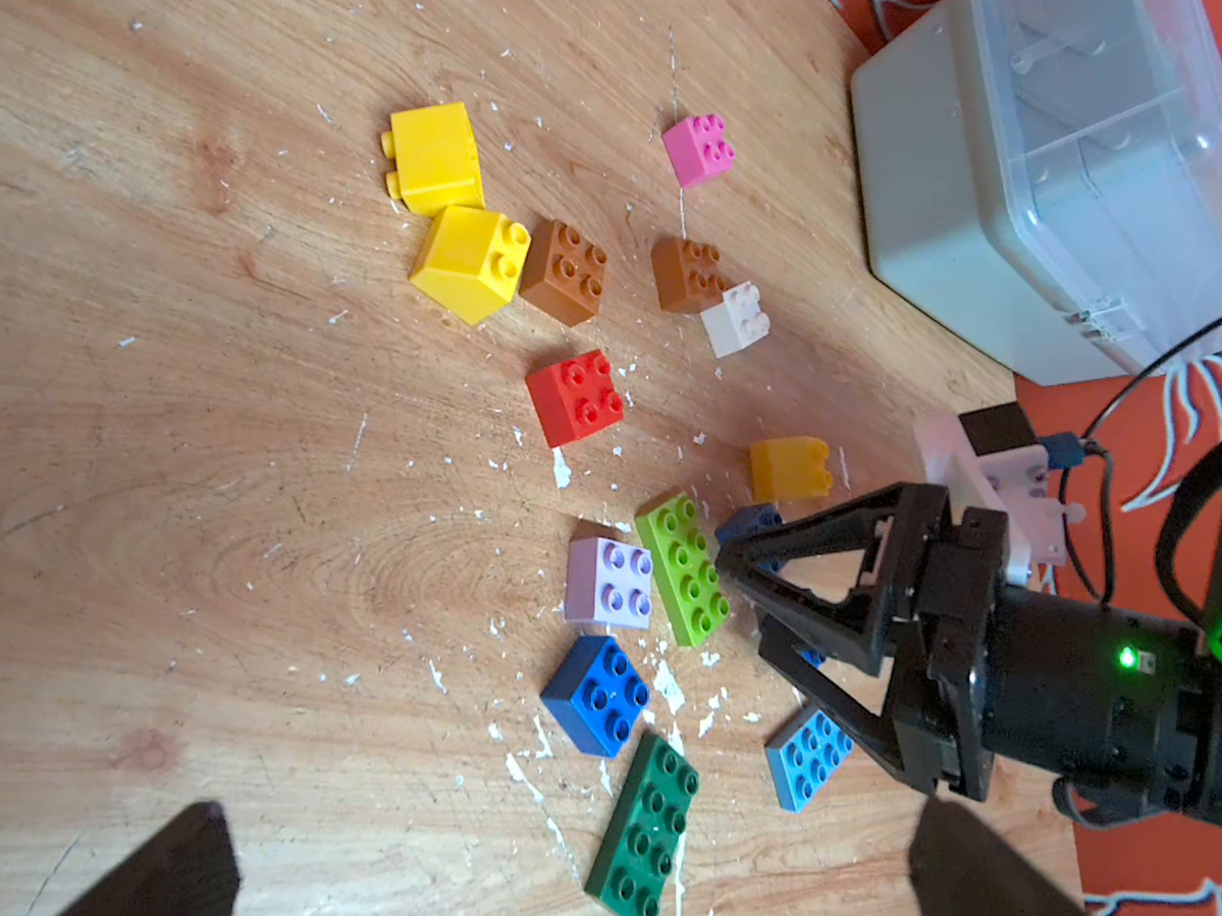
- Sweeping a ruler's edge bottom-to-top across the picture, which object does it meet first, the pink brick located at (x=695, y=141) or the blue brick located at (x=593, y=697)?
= the blue brick
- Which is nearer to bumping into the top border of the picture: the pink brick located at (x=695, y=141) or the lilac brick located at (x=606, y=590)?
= the pink brick
